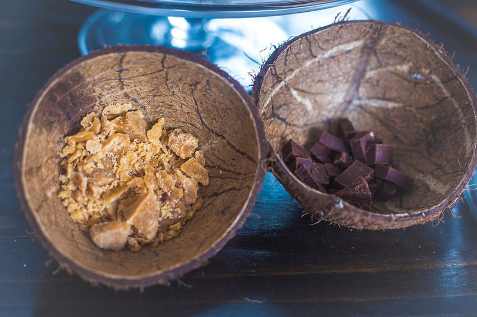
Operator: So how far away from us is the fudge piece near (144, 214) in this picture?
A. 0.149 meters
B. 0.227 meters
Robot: B
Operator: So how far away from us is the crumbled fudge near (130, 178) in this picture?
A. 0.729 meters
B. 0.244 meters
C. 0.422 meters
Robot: B
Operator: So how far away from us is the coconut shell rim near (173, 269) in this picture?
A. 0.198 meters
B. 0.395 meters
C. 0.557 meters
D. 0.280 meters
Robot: A
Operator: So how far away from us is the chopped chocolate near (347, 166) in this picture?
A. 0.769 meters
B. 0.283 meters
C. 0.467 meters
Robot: B
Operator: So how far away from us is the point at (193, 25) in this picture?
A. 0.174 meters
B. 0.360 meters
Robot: B
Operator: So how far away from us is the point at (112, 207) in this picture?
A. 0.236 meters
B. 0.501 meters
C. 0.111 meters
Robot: A
